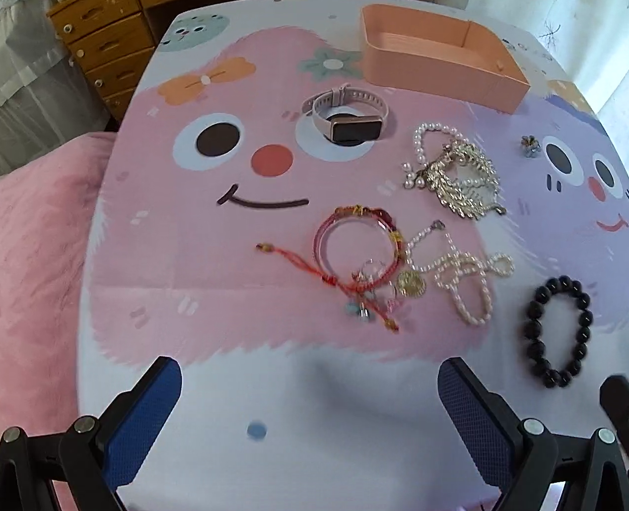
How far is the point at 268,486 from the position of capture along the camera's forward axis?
0.16 m

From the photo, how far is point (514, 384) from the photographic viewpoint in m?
0.18

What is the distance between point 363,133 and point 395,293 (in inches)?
5.21

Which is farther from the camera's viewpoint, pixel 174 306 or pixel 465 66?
pixel 465 66

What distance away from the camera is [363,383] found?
183 mm

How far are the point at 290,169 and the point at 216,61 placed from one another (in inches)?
7.81

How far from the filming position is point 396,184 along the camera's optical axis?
0.759ft

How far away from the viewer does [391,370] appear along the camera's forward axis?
7.28 inches

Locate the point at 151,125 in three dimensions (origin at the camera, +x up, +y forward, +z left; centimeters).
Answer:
(13.6, 26.2, 16.6)

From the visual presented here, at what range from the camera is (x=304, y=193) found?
0.750 ft

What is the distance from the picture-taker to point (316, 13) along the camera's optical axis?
33.6 cm

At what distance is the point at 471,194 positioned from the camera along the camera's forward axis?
22.3 cm

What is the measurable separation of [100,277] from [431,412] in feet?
0.90

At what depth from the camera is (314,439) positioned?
0.559ft

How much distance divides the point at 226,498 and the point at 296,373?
10.7 centimetres

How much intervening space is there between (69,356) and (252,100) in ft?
1.43

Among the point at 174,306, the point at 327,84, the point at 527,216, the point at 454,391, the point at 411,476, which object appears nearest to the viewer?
the point at 454,391

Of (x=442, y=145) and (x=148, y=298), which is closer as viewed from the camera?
(x=148, y=298)

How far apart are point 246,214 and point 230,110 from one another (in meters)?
0.12

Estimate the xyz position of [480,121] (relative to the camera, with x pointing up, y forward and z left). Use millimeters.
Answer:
(141, 260, -171)

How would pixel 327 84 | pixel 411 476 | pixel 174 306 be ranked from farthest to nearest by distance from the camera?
pixel 327 84 → pixel 174 306 → pixel 411 476

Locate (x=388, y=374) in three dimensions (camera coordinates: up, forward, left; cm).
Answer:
(-7.7, 18.4, -4.9)
